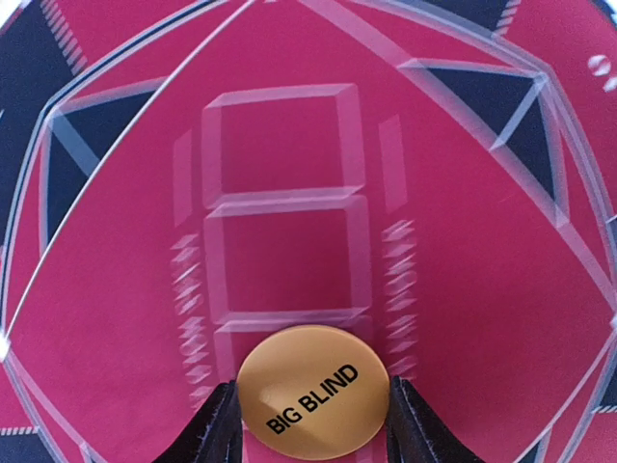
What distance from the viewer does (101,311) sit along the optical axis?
0.332 feet

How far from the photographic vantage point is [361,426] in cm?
8.7

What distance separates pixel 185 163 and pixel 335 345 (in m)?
0.074

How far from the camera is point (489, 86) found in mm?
101

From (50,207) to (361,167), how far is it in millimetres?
120

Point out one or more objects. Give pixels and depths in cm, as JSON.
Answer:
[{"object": "orange round button disc", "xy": [313, 391], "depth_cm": 8.9}, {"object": "mat", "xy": [289, 145], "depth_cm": 10.1}]

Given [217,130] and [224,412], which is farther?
[217,130]

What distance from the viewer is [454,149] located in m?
0.100

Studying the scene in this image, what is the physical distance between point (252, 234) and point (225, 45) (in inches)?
2.69

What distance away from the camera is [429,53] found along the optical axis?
101 mm

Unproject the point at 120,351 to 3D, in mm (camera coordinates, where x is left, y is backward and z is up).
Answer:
(70, -101, -45)

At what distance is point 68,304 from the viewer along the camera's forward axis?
102mm

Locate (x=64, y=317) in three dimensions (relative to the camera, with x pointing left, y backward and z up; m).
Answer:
(0.097, -0.102, -0.035)

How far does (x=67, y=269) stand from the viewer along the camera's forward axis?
102mm

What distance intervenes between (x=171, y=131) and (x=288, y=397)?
3.69 inches

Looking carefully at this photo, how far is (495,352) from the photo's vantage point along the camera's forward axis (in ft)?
0.323
